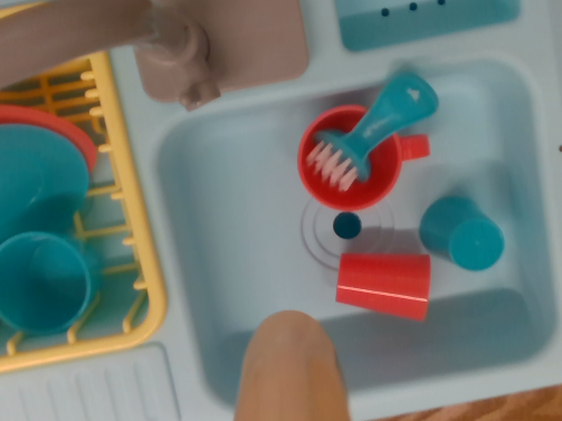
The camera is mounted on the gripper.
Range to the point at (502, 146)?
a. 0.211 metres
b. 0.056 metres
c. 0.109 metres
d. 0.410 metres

d

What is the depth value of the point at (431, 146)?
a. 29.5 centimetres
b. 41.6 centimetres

b

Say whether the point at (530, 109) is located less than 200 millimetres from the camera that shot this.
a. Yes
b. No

b

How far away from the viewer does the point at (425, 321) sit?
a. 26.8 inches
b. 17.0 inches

b

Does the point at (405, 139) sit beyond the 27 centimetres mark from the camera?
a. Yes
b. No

a

